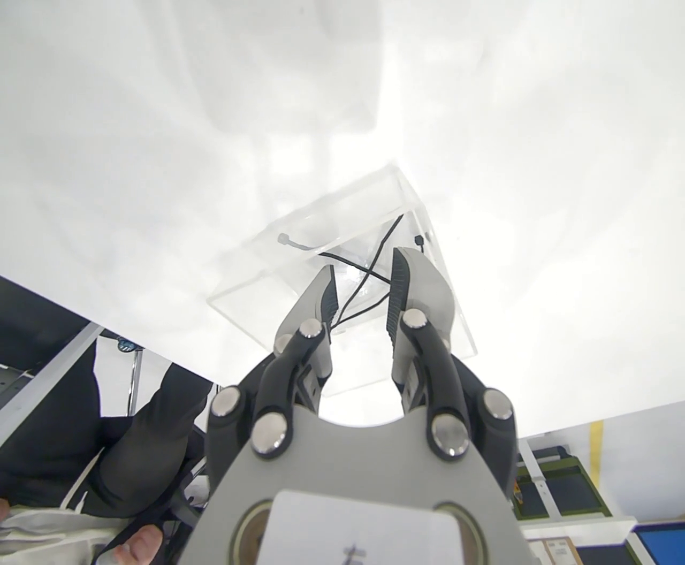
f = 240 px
How far from the camera would you say pixel (466, 234) is in mm? Digits only.

128

How far from the camera would you say pixel (613, 79) is in mm? Digits only.

90

How far from the camera would you say pixel (86, 217) is in mm? Digits only.

119

How far from the camera would you say pixel (507, 109) is in mm? Digits only.

95

How far from the camera would you say pixel (415, 373) is in mm? Digits only.

77

How far from the camera would you say pixel (319, 347) is in mm? Digits only.

82

Kindly provide the distance between pixel (541, 402) and pixel (86, 217). (Unit: mm) Digits only.

386

